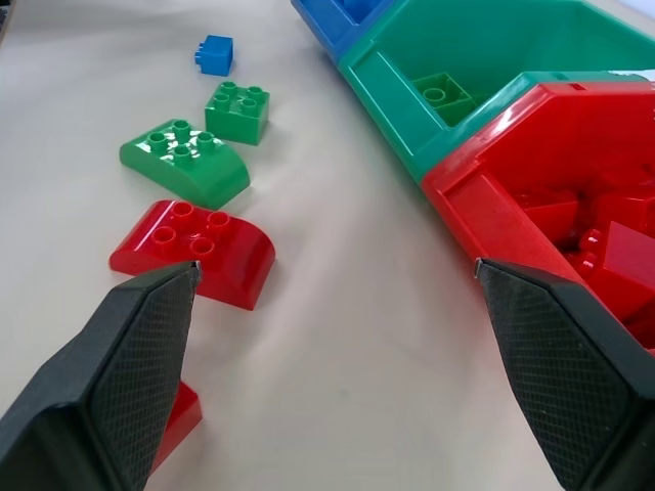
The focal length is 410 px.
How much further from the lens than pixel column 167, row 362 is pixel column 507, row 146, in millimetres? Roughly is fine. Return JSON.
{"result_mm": 101}
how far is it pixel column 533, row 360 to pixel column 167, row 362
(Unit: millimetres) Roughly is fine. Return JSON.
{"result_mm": 72}
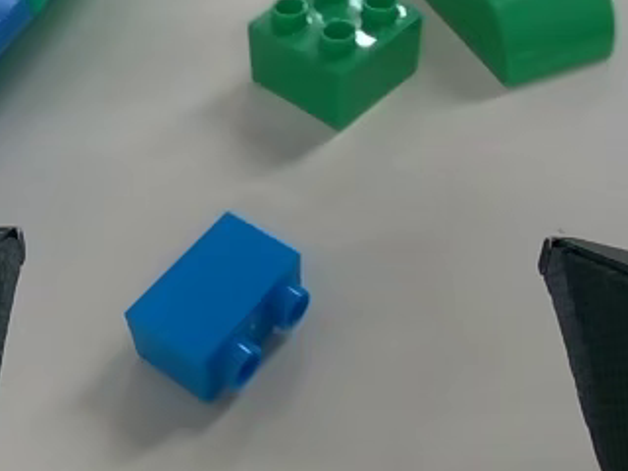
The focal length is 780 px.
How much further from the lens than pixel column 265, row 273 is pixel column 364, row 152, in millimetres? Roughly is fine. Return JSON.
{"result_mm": 42}
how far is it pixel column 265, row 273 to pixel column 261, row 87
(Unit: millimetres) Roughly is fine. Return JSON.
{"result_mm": 76}
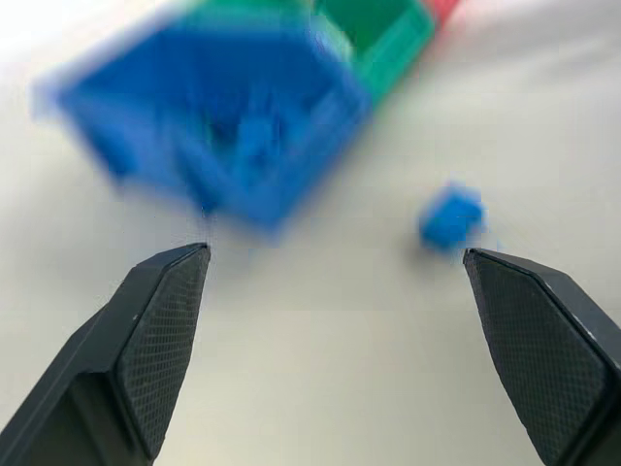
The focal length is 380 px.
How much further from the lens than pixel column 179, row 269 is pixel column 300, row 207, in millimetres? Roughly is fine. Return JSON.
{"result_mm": 157}
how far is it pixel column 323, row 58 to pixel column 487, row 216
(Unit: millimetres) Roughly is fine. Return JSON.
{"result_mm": 136}
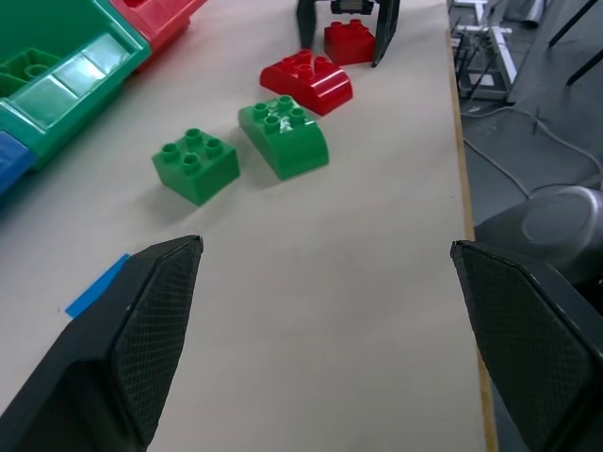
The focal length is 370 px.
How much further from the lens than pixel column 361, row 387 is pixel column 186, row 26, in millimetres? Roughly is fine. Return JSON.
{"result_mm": 216}
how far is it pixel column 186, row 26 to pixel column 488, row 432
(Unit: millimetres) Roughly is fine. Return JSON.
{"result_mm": 374}
